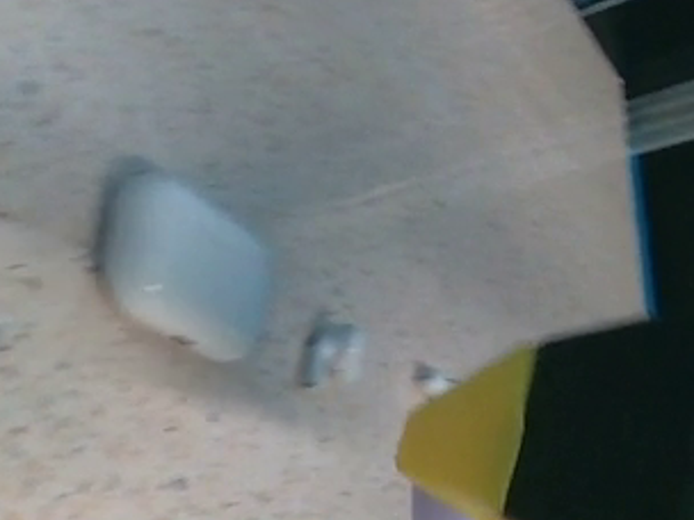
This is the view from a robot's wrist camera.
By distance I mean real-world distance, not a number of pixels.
The vector from pixel <343, 322> to pixel <126, 505> has a length of 140 mm.
Looking at pixel <238, 402> and pixel <343, 322>, the camera sits closer to pixel <238, 402>.
The actual distance between pixel <135, 112> and pixel <236, 153> is close to 49 mm.
Pixel <238, 402> lies at a distance from pixel <432, 407> of about 109 mm.
In this photo, of pixel <126, 505> and pixel <432, 407>, the one closer to the camera is pixel <432, 407>.
The camera sees pixel <67, 99> at a depth of 249 mm.
Measured from the camera, pixel <135, 112> is 273 mm away.
